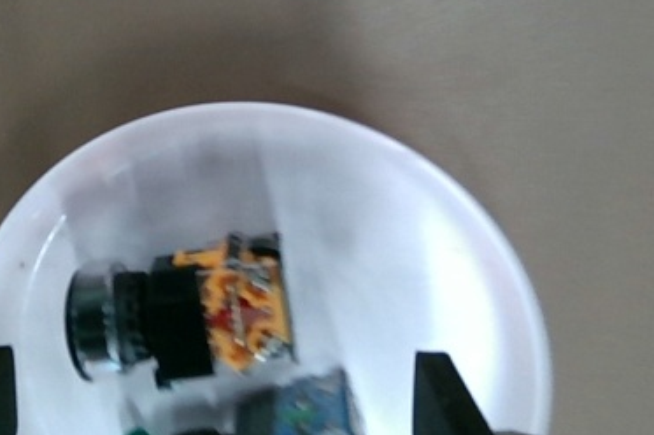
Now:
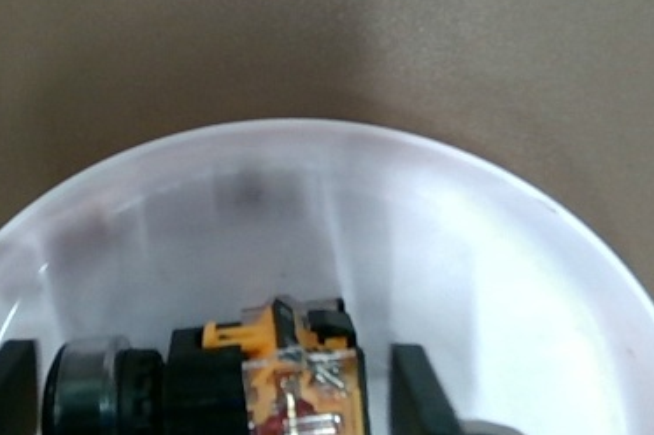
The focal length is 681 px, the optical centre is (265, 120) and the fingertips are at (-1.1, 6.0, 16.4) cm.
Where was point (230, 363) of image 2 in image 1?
[190, 273]
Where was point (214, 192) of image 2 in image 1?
[183, 157]
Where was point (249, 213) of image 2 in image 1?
[209, 171]
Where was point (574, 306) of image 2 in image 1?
[443, 231]
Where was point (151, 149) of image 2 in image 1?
[134, 127]
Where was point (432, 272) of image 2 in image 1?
[342, 212]
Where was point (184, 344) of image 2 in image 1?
[161, 264]
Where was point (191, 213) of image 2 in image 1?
[167, 172]
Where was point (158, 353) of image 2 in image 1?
[143, 271]
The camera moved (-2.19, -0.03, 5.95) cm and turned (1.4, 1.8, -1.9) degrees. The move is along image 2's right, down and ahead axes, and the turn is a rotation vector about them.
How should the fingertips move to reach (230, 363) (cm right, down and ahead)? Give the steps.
Same point in image 1: (190, 273)
Lens distortion: small
Without the rotation = (190, 273) rotated by (-1.4, -1.8, 1.9) degrees = (162, 288)
Disparity in y = 288 - 363 = -75 px
Pixels from centre = 288 - 120 = 168 px
Depth = (focal length × move down - pixels from centre × move ahead) / disparity = (681 × (-0.03) - 168 × 5.95) / (-75) = (-20.43 - 999.6) / (-75) = -1020.03 / (-75) = 13.6 cm
Right of the camera = (x - centre x) × depth / focal length = (230 - 265) × 13.6 / 681 = -0.7 cm
Down from the camera = (y - centre y) × depth / focal length = (363 - 120) × 13.6 / 681 = 4.9 cm
From the fingertips = (right, down, depth) - fingertips = (-0.7, 4.9, 13.6) - (-1.1, 6.0, 16.4) = (0.4, -1.1, -2.8) cm
Between the fingers? maybe
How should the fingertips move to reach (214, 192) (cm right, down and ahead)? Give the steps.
Same point in image 1: (183, 157)
Lens distortion: small
Without the rotation = (183, 157) rotated by (-1.4, -1.8, 1.9) degrees = (160, 171)
Disparity in x = 160 - 214 = -54 px
Pixels from centre = 160 - 265 = -105 px
Depth = (focal length × move right - pixels from centre × move ahead) / disparity = (681 × (-2.19) - (-105) × 5.95) / (-54) = (-1491.39 - (-624.75)) / (-54) = -866.64 / (-54) = 16.0 cm
Right of the camera = (x - centre x) × depth / focal length = (214 - 265) × 16.0 / 681 = -1.2 cm
Down from the camera = (y - centre y) × depth / focal length = (192 - 120) × 16.0 / 681 = 1.7 cm
From the fingertips = (right, down, depth) - fingertips = (-1.2, 1.7, 16.0) - (-1.1, 6.0, 16.4) = (-0.1, -4.3, -0.4) cm
Between the fingers? no
